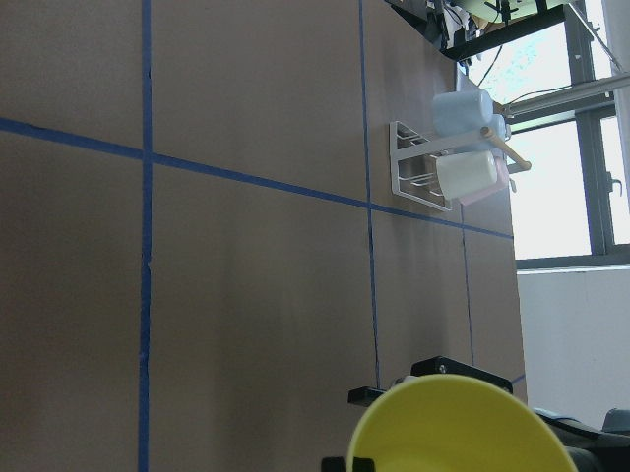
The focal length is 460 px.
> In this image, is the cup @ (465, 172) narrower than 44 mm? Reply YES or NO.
NO
